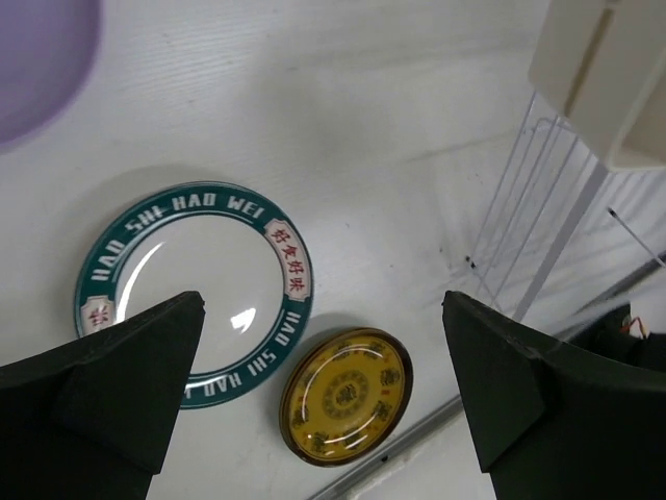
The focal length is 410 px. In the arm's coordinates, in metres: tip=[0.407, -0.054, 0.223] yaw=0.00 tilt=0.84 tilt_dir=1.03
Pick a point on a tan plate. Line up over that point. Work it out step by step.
Tan plate: pixel (346, 396)
Going straight down, the gripper lands at: (204, 235)
Gap right in the picture ≈ 0.132 m
Gap up in the picture ≈ -0.181 m
Picture right, in the arm's axes = (cos(yaw), sin(yaw)) = (cos(0.00), sin(0.00)) = (1.000, 0.000)
Picture up, in the arm's axes = (-sin(yaw), cos(yaw)) = (0.000, 1.000)
Move = gap right * picture right + gap up * picture up = 0.132 * (1.000, 0.000) + (-0.181) * (0.000, 1.000) = (0.132, -0.181) m
Target = tip + move = (0.407, -0.054) + (0.132, -0.181) = (0.539, -0.235) m
Distance to move = sqrt(0.132^2 + (-0.181)^2) = 0.224 m
Lined up before the move (within 0.02 m)? 0.224 >= 0.02, so no
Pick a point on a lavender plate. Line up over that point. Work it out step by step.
Lavender plate: pixel (49, 36)
Going straight down, the gripper lands at: (204, 235)
Gap right in the picture ≈ -0.085 m
Gap up in the picture ≈ 0.133 m
Picture right, in the arm's axes = (cos(yaw), sin(yaw)) = (cos(0.00), sin(0.00)) = (1.000, 0.000)
Picture up, in the arm's axes = (-sin(yaw), cos(yaw)) = (0.000, 1.000)
Move = gap right * picture right + gap up * picture up = -0.085 * (1.000, 0.000) + 0.133 * (0.000, 1.000) = (-0.085, 0.133) m
Target = tip + move = (0.407, -0.054) + (-0.085, 0.133) = (0.322, 0.079) m
Distance to move = sqrt((-0.085)^2 + 0.133^2) = 0.158 m
Lined up before the move (within 0.02 m)? 0.158 >= 0.02, so no
